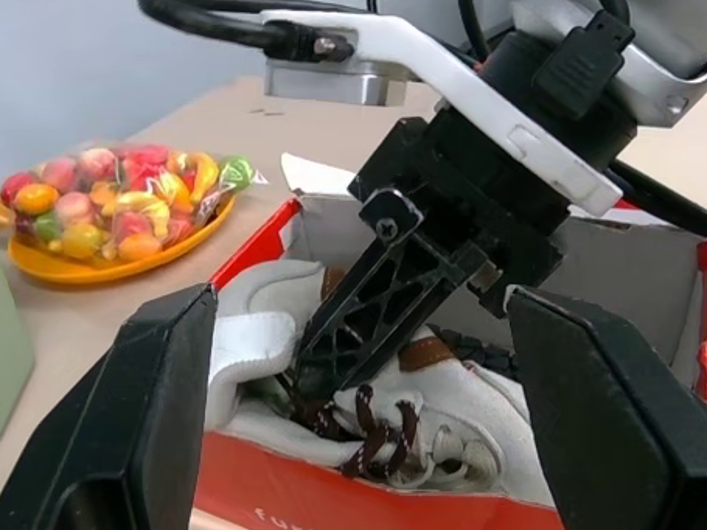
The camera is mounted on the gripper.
Let me know the depth of point (342, 285). Use a full sentence.
Answer: Seen from the camera, point (342, 285) lies at a depth of 7.4 inches.
distance from camera to point (87, 400)? Use a full sentence.
Answer: Point (87, 400) has a depth from the camera of 2.6 inches.
What's the front-to-back distance from point (409, 167) to point (8, 237), relative to the camera? Use a full sentence.
Answer: The distance from the camera to point (8, 237) minus the distance to point (409, 167) comes out to 12.7 inches.
Depth to point (459, 403), please. Use a full sentence.
Answer: Along the camera's viewing axis, point (459, 403) is 7.3 inches out.
Work out how far point (309, 453) is from the camera's viewpoint. Use a full sentence.
Answer: From the lens, point (309, 453) is about 7.4 inches away.
Point (476, 437) — depth? Use a full sentence.
Answer: Judging by eye, point (476, 437) is 7.1 inches from the camera.
